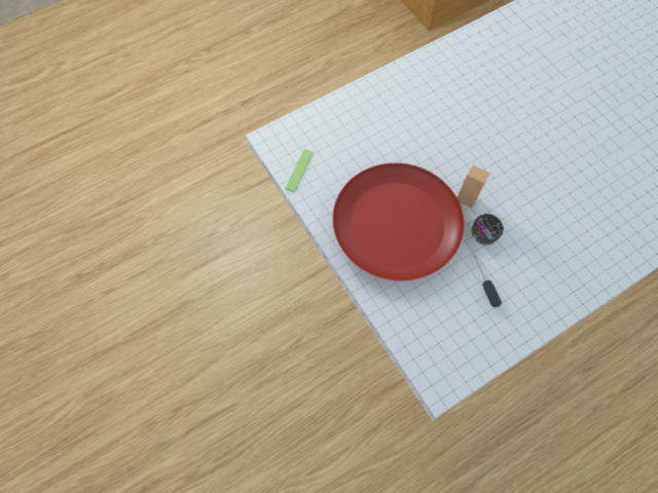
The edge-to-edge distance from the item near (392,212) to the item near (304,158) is 9.3 centimeters.
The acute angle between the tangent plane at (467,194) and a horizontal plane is 90 deg.
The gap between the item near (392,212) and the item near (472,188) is 0.6 centimeters.
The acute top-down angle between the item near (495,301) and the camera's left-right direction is 72 deg.
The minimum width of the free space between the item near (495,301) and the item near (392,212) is 3.3 centimeters.
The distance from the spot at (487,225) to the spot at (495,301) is 16.2 centimeters.
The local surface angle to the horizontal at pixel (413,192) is 1 deg.
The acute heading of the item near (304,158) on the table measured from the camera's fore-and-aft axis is 21 deg.
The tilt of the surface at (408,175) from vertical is 57 deg.
